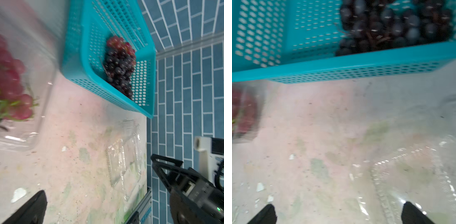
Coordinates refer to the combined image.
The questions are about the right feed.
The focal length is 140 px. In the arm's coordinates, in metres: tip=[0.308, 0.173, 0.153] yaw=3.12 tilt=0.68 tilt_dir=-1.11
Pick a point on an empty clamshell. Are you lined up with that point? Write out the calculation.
Empty clamshell: at (436, 182)
Spot straight below the gripper: (365, 172)
Gap right in the image ≈ 0.097 m
Gap up in the image ≈ -0.007 m
Image right, in the arm's axes = (cos(yaw), sin(yaw)) = (cos(3.12), sin(3.12)) = (-1.000, 0.022)
Image up, in the arm's axes = (-sin(yaw), cos(yaw)) = (-0.022, -1.000)
Move = gap right × image right + gap up × image up = 0.097 × (-1.000, 0.022) + (-0.007) × (-0.022, -1.000) = (-0.097, 0.009) m
Goal = tip + move = (0.308, 0.173) + (-0.097, 0.009) = (0.211, 0.182) m
Distance to move = √((-0.097)² + 0.009²) = 0.097 m
Lined up (within 0.02 m)? 0.097 ≥ 0.02, so no
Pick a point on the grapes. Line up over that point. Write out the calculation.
Grapes: at (392, 28)
Spot straight below the gripper: (365, 172)
Gap right in the image ≈ 0.047 m
Gap up in the image ≈ 0.191 m
Image right, in the arm's axes = (cos(yaw), sin(yaw)) = (cos(3.12), sin(3.12)) = (-1.000, 0.022)
Image up, in the arm's axes = (-sin(yaw), cos(yaw)) = (-0.022, -1.000)
Move = gap right × image right + gap up × image up = 0.047 × (-1.000, 0.022) + 0.191 × (-0.022, -1.000) = (-0.051, -0.190) m
Goal = tip + move = (0.308, 0.173) + (-0.051, -0.190) = (0.257, -0.017) m
Distance to move = √((-0.051)² + (-0.190)²) = 0.197 m
Lined up before the move (within 0.02 m)? 0.197 ≥ 0.02, so no
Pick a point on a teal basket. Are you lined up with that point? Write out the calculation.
Teal basket: at (328, 62)
Spot straight below the gripper: (365, 172)
Gap right in the image ≈ -0.026 m
Gap up in the image ≈ 0.128 m
Image right, in the arm's axes = (cos(yaw), sin(yaw)) = (cos(3.12), sin(3.12)) = (-1.000, 0.022)
Image up, in the arm's axes = (-sin(yaw), cos(yaw)) = (-0.022, -1.000)
Move = gap right × image right + gap up × image up = -0.026 × (-1.000, 0.022) + 0.128 × (-0.022, -1.000) = (0.023, -0.129) m
Goal = tip + move = (0.308, 0.173) + (0.023, -0.129) = (0.331, 0.044) m
Distance to move = √(0.023² + (-0.129)²) = 0.131 m
Lined up (within 0.02 m)? 0.131 ≥ 0.02, so no
